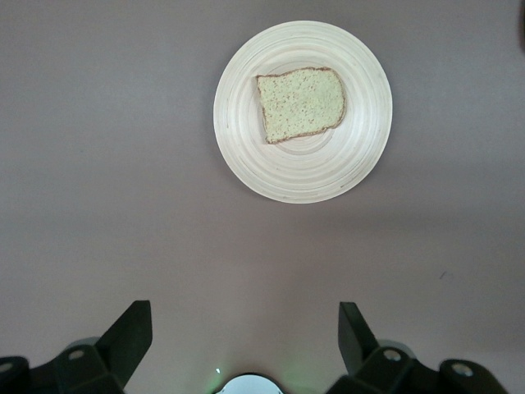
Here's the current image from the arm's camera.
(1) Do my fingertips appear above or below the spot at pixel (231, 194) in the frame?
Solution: In the frame, the fingertips are below the spot at pixel (231, 194).
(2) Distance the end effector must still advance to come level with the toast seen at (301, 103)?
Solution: Around 398 mm to go.
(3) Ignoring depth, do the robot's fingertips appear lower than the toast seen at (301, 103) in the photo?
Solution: Yes.
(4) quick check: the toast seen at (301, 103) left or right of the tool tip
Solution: The answer is right.
